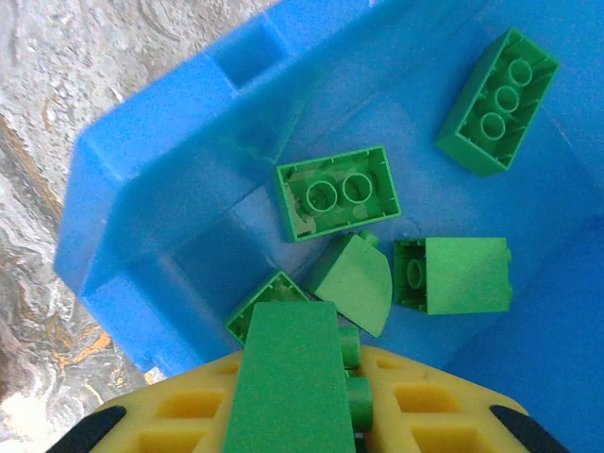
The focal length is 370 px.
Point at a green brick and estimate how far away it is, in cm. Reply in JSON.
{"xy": [445, 276], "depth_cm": 15.0}
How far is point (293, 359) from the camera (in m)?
0.067
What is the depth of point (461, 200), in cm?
18.9
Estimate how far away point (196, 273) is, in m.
0.163
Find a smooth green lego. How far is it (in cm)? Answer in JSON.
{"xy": [483, 132], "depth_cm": 17.0}
